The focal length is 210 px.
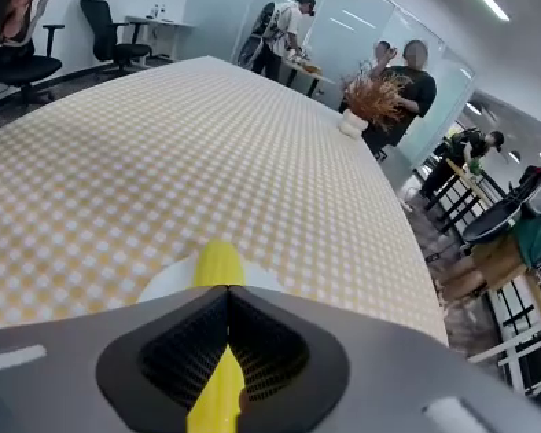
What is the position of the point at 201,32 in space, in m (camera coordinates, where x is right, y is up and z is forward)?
(-1.058, 3.095, 2.530)

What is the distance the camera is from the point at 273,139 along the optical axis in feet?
1.48

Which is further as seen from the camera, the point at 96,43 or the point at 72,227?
the point at 96,43

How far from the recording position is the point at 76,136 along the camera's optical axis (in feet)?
0.67

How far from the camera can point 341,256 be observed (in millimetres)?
306

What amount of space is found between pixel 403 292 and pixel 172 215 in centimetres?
36.4

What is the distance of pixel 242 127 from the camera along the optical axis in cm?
42.4

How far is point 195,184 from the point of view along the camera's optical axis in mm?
261

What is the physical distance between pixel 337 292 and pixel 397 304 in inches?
4.74

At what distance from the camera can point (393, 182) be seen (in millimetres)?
2888

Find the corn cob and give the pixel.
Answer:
[219,265]

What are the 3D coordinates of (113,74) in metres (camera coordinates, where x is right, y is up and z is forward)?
(-1.821, 1.645, 1.641)

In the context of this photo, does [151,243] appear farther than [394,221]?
No

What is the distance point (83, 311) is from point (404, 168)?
4.72 m

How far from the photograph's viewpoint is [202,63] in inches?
26.34

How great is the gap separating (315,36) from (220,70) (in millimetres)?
3050

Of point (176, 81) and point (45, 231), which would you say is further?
point (176, 81)

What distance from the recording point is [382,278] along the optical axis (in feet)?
1.04
